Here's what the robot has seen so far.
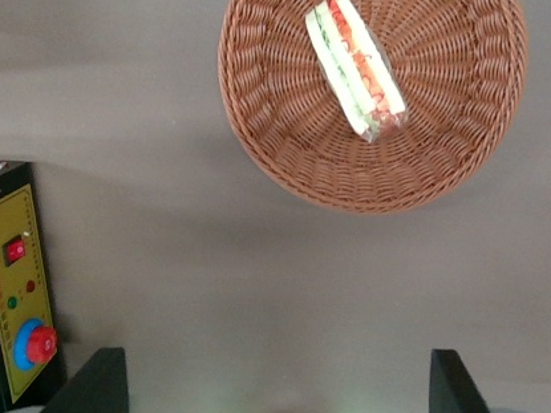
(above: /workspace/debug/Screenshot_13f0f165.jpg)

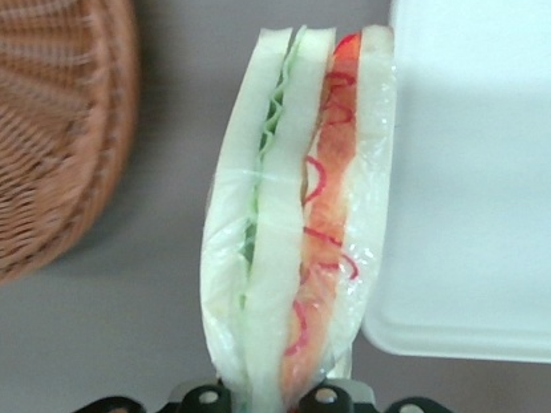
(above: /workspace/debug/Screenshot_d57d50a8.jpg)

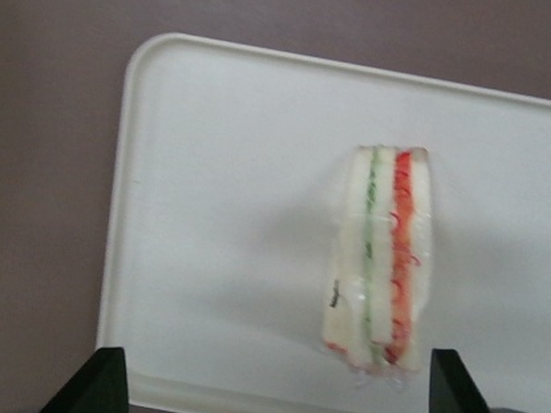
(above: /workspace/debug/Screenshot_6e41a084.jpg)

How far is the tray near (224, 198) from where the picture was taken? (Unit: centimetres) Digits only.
36.0
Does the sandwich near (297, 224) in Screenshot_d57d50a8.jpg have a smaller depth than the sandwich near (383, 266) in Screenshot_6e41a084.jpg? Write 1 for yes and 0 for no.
1
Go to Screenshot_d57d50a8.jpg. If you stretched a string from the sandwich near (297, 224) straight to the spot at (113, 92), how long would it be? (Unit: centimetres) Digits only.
16.8
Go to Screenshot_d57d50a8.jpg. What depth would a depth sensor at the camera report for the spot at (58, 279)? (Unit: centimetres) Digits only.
37.7
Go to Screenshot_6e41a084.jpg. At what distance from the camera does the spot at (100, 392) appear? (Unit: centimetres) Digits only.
13.6
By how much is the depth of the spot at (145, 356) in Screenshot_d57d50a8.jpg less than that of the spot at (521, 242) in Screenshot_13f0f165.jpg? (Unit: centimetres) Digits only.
18.3
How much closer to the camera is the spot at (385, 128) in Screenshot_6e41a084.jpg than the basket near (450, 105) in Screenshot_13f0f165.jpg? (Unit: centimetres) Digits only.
18.7
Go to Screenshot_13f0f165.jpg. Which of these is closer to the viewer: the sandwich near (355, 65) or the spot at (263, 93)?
sandwich near (355, 65)
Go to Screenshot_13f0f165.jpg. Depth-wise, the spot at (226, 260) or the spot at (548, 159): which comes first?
spot at (548, 159)
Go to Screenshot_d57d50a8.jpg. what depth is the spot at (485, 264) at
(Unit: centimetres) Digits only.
33.7
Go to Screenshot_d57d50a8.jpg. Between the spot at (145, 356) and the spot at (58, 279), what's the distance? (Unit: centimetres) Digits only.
8.5
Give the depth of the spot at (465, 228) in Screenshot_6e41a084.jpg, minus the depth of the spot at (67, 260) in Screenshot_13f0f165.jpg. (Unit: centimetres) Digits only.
-32.0
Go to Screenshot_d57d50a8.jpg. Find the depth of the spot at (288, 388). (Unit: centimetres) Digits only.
12.1
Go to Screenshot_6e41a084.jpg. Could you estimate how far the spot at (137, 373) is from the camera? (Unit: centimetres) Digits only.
39.3
